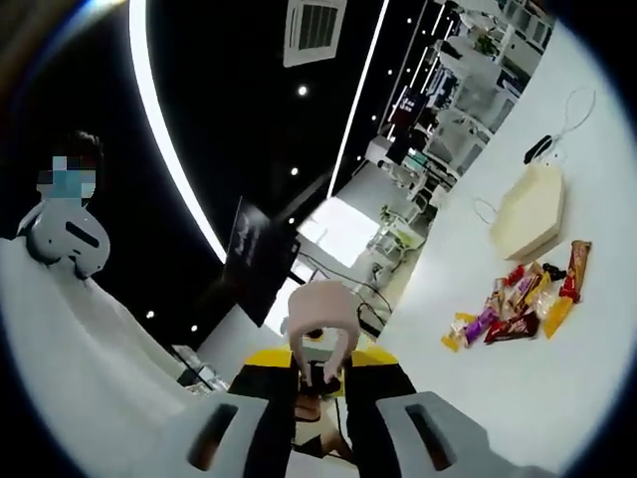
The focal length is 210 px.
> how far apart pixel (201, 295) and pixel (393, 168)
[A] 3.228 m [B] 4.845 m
[B] 4.845 m
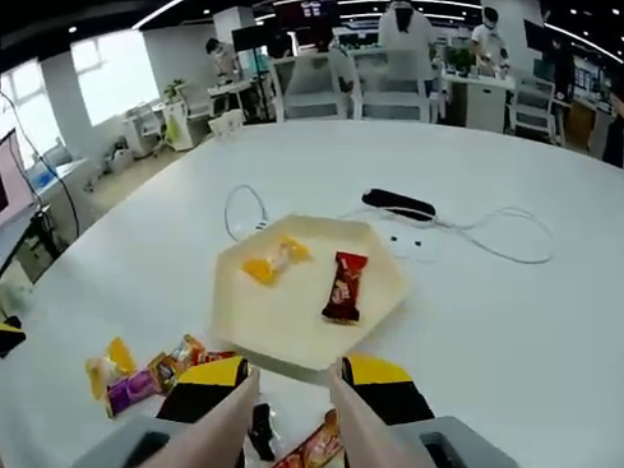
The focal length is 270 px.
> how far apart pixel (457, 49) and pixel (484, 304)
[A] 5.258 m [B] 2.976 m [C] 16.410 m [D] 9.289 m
[B] 2.976 m
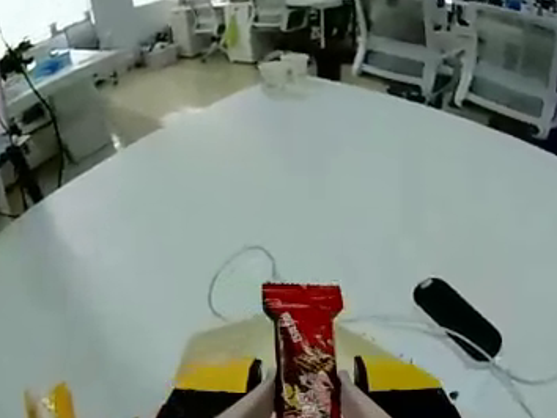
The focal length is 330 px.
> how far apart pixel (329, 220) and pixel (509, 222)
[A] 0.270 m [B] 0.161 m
[A] 0.270 m
